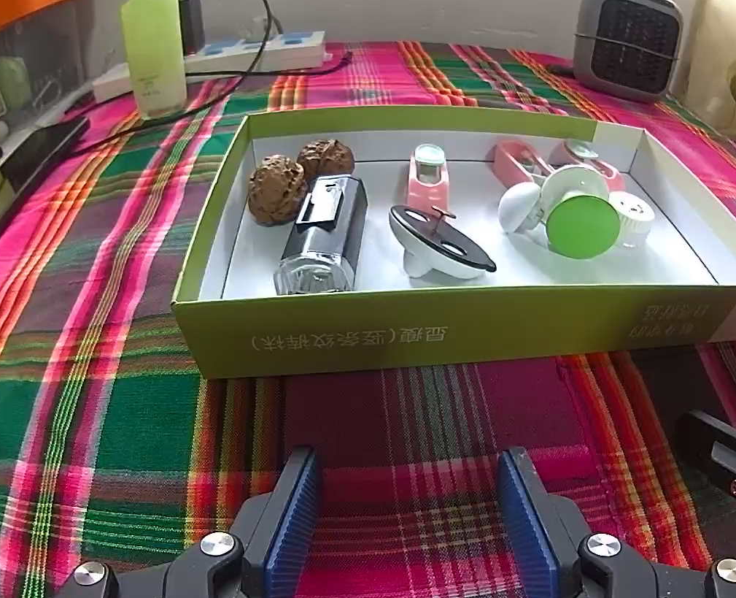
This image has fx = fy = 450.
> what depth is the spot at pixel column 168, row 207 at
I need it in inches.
9 in.
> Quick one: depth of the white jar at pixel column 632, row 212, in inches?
7 in.
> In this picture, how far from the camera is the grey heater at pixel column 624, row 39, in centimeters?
35 cm.
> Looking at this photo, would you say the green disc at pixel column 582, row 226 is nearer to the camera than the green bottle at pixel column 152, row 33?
Yes.
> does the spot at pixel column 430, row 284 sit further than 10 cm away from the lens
Yes.
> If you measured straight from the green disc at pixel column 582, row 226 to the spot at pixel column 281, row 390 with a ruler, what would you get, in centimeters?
14 cm.
